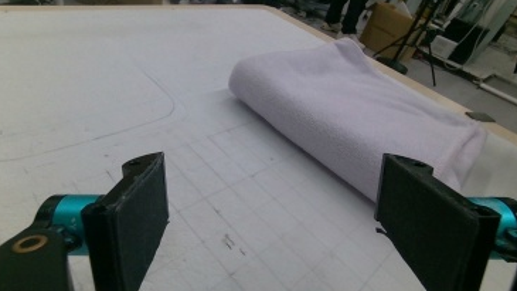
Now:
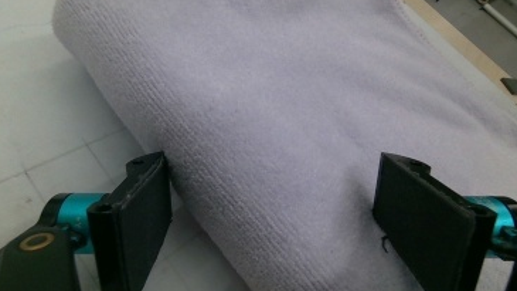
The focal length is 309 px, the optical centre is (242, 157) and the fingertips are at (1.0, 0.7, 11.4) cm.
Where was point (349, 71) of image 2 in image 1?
[350, 92]
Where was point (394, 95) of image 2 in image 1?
[374, 100]
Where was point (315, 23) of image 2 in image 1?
[331, 77]
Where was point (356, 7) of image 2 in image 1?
[350, 71]
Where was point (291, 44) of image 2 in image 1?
[322, 83]
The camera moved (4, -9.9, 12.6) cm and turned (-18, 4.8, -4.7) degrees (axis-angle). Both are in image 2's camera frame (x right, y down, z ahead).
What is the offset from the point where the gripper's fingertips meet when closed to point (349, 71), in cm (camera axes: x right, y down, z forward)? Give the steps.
Match in image 1: (350, 92)
Lens distortion: small
With the camera's turn undone = (350, 92) rotated by (18, -4.8, 4.7) degrees = (342, -7)
Disparity in y = -7 - 71 = -78 px
Pixels from centre = -7 - 157 = -164 px
Depth = (focal length * move down - pixels from centre * move ahead) / disparity = (309 * (-9.9) - (-164) * 12.6) / (-78) = (-3059.1 - (-2066.4)) / (-78) = -992.7 / (-78) = 12.7 cm
Right of the camera = (x - centre x) * depth / focal length = (349 - 242) * 12.7 / 309 = 4.4 cm
Down from the camera = (y - centre y) * depth / focal length = (71 - 157) * 12.7 / 309 = -3.5 cm
Offset = (right, down, depth) - fingertips = (4.4, -3.5, 12.7) - (1.0, 0.7, 11.4) = (3.4, -4.2, 1.3) cm
Between the fingers? no
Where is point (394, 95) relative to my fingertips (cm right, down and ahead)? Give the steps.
Match in image 1: (374, 100)
Lens distortion: small
With the camera's turn undone = (374, 100) rotated by (18, -4.8, 4.7) degrees = (365, 5)
Disparity in y = 5 - 95 = -90 px
Pixels from centre = 5 - 157 = -152 px
Depth = (focal length * move down - pixels from centre * move ahead) / disparity = (309 * (-9.9) - (-152) * 12.6) / (-90) = (-3059.1 - (-1915.2)) / (-90) = -1143.9 / (-90) = 12.7 cm
Right of the camera = (x - centre x) * depth / focal length = (394 - 242) * 12.7 / 309 = 6.2 cm
Down from the camera = (y - centre y) * depth / focal length = (95 - 157) * 12.7 / 309 = -2.5 cm
Offset = (right, down, depth) - fingertips = (6.2, -2.5, 12.7) - (1.0, 0.7, 11.4) = (5.2, -3.2, 1.3) cm
Between the fingers? no
